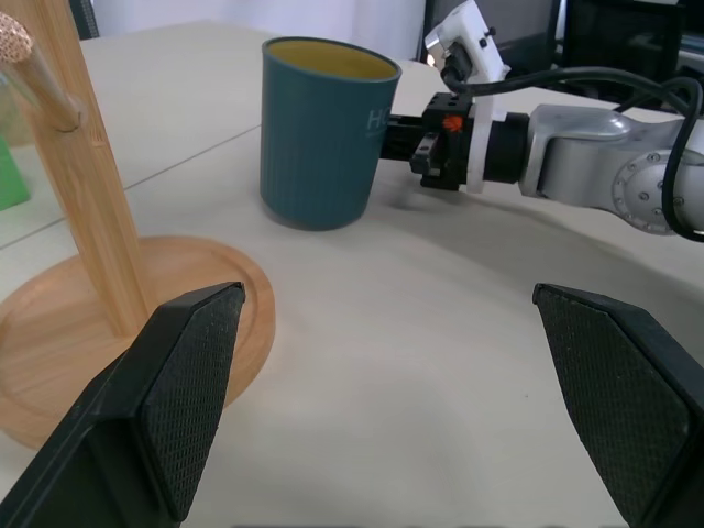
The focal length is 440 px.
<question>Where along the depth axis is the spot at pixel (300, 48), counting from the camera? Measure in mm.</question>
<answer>roughly 279 mm</answer>
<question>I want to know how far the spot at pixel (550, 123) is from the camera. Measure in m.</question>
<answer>roughly 0.273 m</answer>
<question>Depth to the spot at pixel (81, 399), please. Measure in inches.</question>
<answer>roughly 2.4 in</answer>
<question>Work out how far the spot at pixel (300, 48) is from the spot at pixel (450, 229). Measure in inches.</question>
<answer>roughly 6.1 in</answer>
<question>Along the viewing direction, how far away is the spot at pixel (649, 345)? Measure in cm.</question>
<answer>roughly 6.7 cm</answer>
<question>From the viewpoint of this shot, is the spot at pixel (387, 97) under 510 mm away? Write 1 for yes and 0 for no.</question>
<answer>1</answer>
